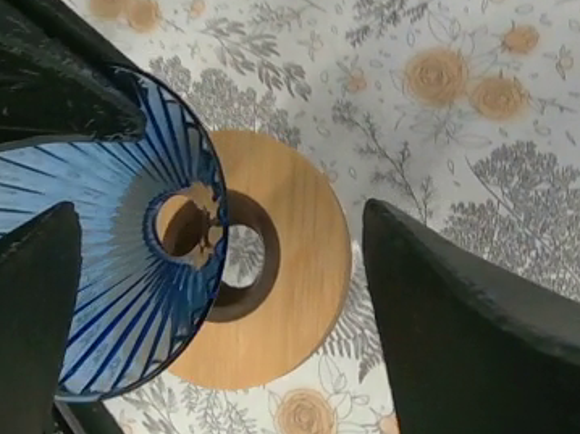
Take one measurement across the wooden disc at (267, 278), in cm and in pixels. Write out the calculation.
True span: about 10.8 cm
Edge pixels: (248, 388), (291, 148)
Span in pixels = sqrt((291 - 248)^2 + (388 - 148)^2) = 244 px
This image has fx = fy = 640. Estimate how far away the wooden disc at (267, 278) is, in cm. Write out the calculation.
Distance from the camera = focal length * true span / span in pixels = 640 * 10.8 / 244 = 28.3 cm
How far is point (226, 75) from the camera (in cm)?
47.8
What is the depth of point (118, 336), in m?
0.19
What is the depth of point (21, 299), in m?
0.10
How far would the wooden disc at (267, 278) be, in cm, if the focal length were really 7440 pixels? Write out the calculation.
Distance from the camera = focal length * true span / span in pixels = 7440 * 10.8 / 244 = 329.3 cm
